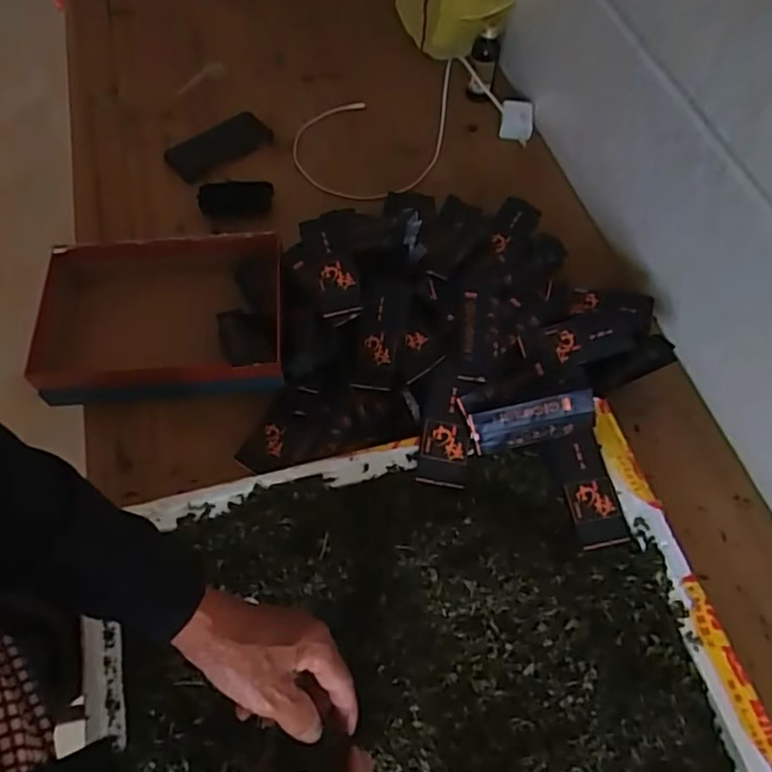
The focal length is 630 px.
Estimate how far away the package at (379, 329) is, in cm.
74.6
